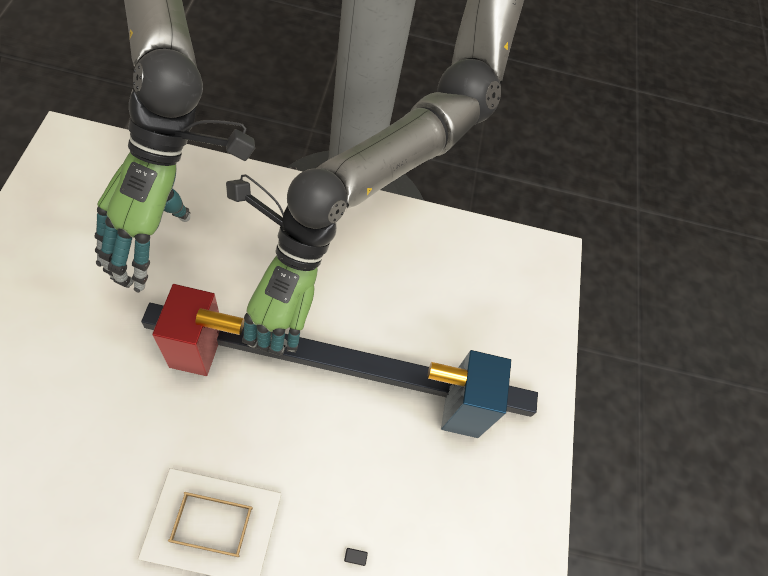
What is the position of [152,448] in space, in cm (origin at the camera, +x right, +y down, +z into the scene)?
(-32.8, 22.8, 87.7)

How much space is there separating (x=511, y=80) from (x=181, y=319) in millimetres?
1978

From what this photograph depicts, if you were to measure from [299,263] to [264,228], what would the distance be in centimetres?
32.2

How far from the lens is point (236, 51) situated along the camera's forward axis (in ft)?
7.580

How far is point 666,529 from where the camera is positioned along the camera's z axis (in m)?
1.716

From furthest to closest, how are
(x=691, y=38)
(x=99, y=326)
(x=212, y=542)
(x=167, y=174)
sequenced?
(x=691, y=38), (x=99, y=326), (x=212, y=542), (x=167, y=174)

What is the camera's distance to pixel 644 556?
167.5 centimetres

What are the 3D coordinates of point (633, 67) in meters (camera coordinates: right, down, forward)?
(1.036, -0.916, 2.570)

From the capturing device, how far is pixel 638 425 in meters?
1.846

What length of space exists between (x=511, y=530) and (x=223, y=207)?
69.7cm

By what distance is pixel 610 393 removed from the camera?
1881mm

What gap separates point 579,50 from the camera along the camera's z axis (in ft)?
8.440

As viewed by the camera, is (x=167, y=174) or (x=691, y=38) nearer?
(x=167, y=174)

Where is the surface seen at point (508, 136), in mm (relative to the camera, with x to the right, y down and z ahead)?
(463, -563, 2301)

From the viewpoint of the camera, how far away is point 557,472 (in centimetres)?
94.1

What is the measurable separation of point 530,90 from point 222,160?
1.661m

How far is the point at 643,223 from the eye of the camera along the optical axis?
2.200m

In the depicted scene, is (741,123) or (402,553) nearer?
(402,553)

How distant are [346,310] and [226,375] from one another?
0.708 feet

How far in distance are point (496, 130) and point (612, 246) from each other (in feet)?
1.976

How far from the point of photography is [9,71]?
6.977 feet

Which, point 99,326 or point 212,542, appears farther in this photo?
point 99,326

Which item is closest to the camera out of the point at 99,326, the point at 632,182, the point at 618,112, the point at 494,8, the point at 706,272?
the point at 494,8
